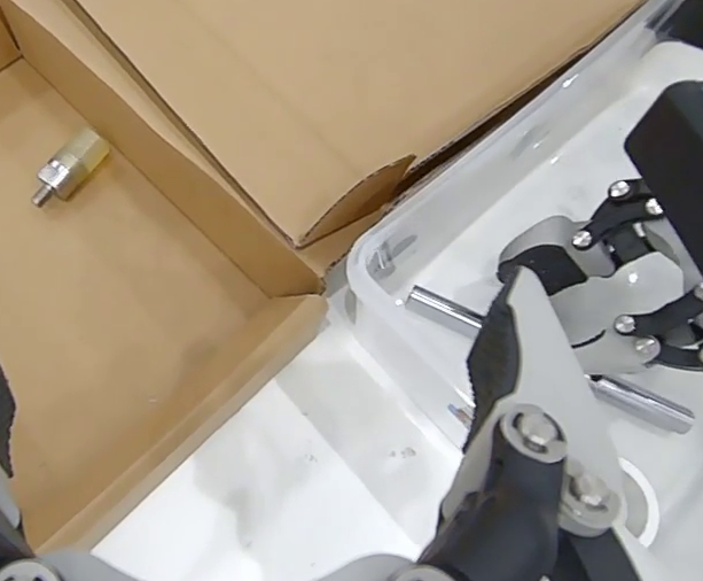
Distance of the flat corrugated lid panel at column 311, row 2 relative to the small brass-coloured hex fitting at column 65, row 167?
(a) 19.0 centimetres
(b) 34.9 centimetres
a

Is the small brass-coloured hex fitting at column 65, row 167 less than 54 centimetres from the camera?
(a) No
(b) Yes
b

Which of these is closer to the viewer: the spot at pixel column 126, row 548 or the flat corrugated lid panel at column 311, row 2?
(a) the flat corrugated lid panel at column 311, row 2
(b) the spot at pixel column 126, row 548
b

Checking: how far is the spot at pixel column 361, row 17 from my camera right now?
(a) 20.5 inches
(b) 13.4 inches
b

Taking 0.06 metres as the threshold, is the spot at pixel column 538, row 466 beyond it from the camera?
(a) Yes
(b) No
a

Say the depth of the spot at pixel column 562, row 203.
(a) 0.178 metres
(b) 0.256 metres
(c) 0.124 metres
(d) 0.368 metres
d

